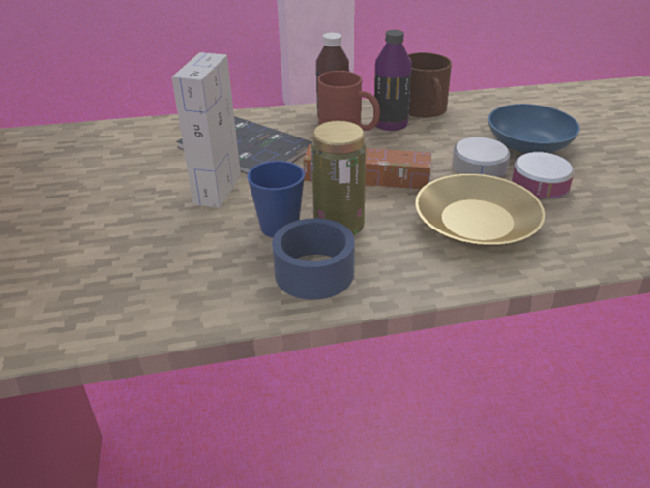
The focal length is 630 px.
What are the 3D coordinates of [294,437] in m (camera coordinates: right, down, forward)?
(-0.075, 0.476, 1.563)

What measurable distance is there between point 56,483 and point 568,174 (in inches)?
41.22

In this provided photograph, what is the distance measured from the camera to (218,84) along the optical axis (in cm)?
82.2

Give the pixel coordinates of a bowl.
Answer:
(533,128)

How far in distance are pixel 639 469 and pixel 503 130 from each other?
95.0cm

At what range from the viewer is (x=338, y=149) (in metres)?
0.736

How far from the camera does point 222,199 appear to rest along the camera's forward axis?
0.889m

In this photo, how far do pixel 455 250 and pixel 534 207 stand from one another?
0.445 ft

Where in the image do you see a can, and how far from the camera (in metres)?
(544, 174), 0.873 metres

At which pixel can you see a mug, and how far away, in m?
(343, 99), 0.985 m

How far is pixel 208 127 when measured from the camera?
808 millimetres

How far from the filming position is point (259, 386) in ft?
5.563

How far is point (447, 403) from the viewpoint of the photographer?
1.631 metres

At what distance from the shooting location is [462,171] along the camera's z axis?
3.046ft

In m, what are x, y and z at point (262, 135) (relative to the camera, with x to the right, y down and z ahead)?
(-0.101, -0.177, 1.034)

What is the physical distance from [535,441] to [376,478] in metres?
0.410

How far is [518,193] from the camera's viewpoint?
0.863 metres

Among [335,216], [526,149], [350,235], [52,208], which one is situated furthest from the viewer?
[526,149]

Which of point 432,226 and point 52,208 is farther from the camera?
point 52,208

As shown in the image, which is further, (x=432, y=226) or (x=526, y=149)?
(x=526, y=149)
